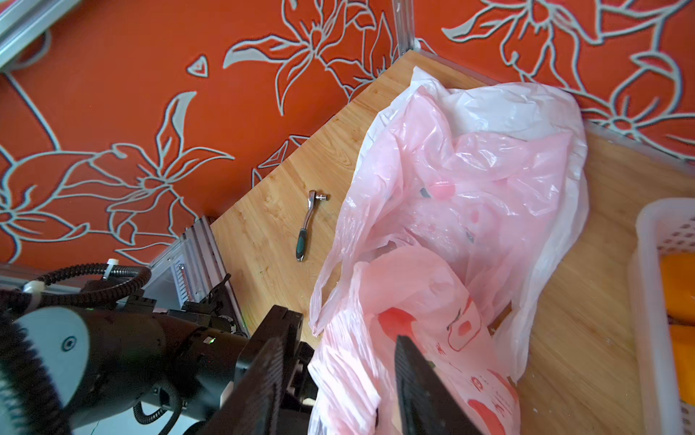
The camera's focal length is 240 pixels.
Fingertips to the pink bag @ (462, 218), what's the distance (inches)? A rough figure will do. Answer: 15 inches
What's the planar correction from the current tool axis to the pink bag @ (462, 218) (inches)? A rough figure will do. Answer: right: 8 inches / down: 4 inches
